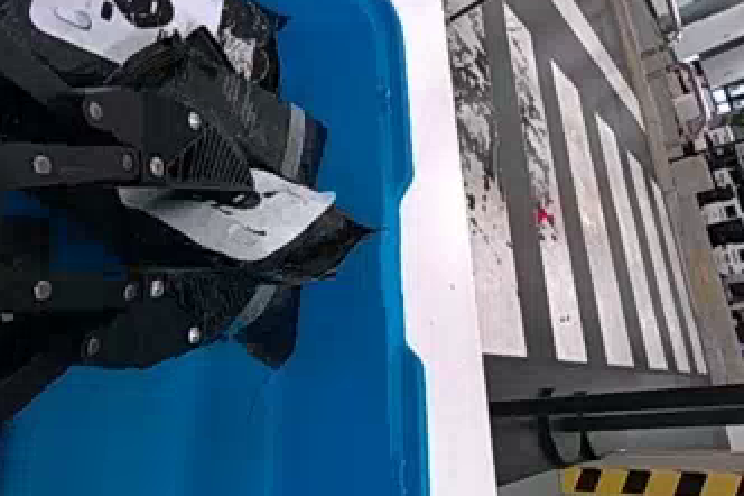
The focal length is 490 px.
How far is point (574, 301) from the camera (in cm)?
255.9
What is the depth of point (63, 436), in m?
0.166
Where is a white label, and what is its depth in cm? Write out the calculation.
Position in the image: (110, 1)
Opposite edges: (30, 10), (220, 10)
Size in the image = 220 - 30 = 190 px
Physical size ≈ 8.0 cm
Distance from the camera = focal length × physical size / size in the image = 490 × 8.0 / 190 = 20.6 cm
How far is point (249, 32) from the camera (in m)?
0.250
